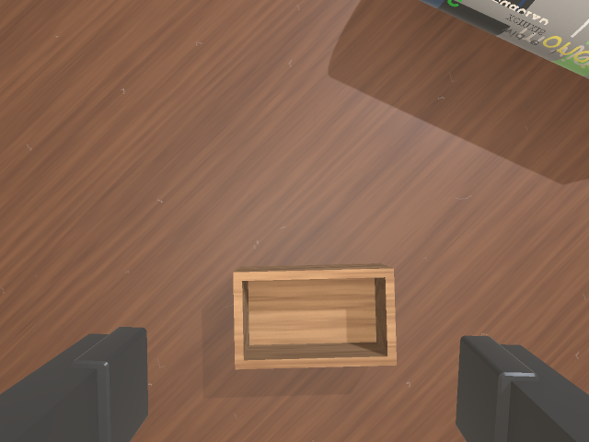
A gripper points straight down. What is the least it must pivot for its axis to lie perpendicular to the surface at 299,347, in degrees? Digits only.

89

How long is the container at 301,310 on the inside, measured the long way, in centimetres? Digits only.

6.3

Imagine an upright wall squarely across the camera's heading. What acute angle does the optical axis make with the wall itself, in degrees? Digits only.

2

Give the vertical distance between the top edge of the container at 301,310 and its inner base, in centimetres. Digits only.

2.2

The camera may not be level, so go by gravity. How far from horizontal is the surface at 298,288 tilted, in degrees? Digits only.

0

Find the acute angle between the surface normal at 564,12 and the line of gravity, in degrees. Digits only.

65

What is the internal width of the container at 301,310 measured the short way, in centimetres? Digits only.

3.4

